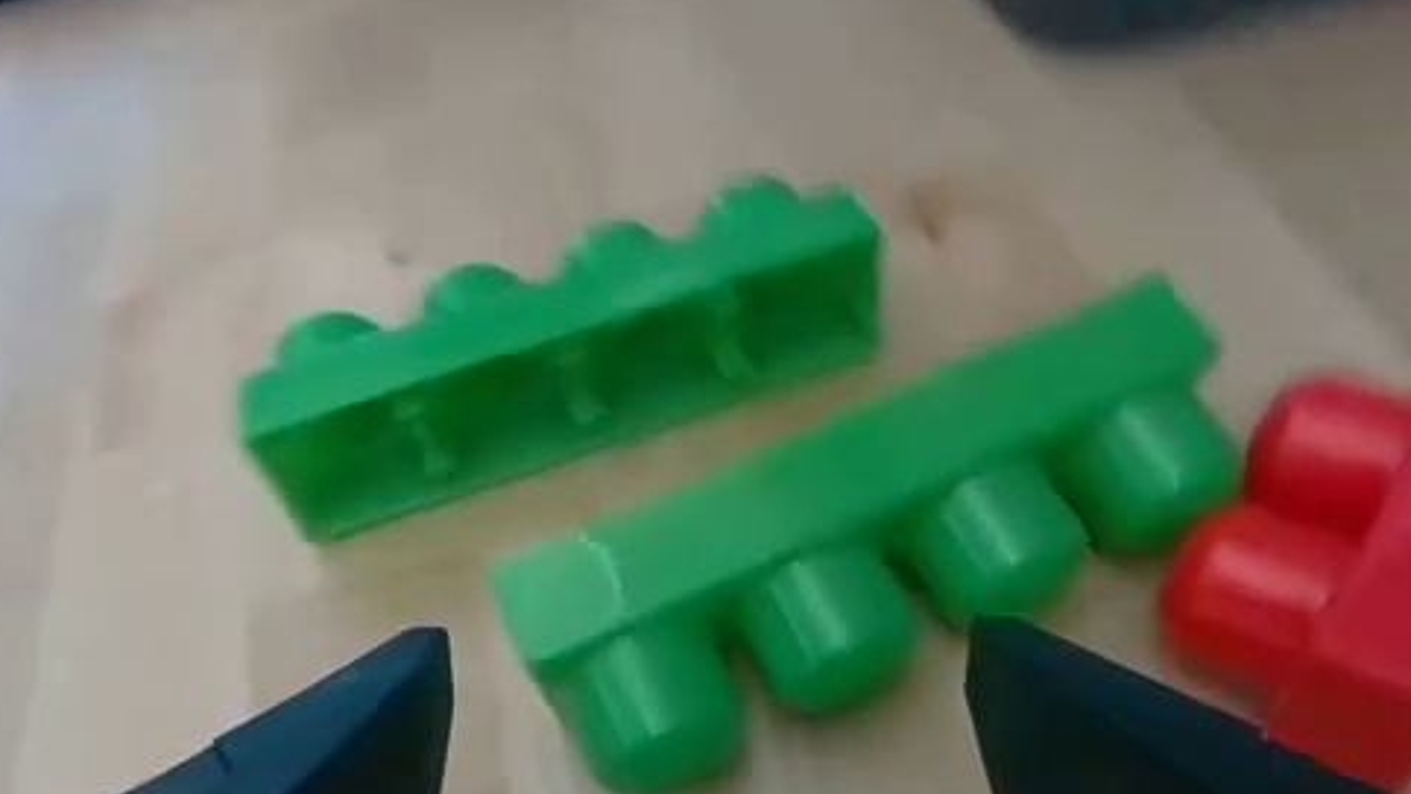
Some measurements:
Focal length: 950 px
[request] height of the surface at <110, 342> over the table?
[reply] It's 0.0 cm up.
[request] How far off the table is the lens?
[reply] The camera is at 15.8 cm.
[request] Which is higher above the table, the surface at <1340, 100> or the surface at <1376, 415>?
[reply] It's the surface at <1376, 415>.
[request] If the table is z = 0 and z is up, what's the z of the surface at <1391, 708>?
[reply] Its height is 2.4 cm.
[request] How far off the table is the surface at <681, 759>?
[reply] Its height is 1.7 cm.
